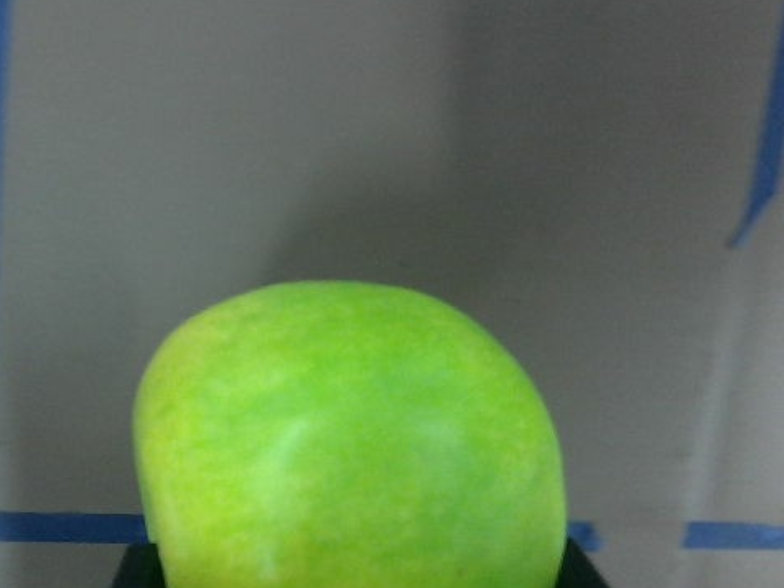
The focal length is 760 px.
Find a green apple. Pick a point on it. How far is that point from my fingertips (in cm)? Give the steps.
Where the fingertips would meet: at (346, 570), depth ≈ 16.0 cm
Green apple: at (351, 462), depth ≈ 13.9 cm
Forward = object depth − fingertip depth = 13.9 − 16.0 = -2.1 cm
Right of the fingertips ≈ -0.1 cm
Down from the fingertips ≈ -2.7 cm
Distance = √(forward² + right² + down²) = √((-2.1)² + (-0.1)² + (-2.7)²) = 3.4 cm
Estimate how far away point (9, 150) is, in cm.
22.4
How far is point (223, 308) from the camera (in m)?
0.177
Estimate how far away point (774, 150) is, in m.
0.243
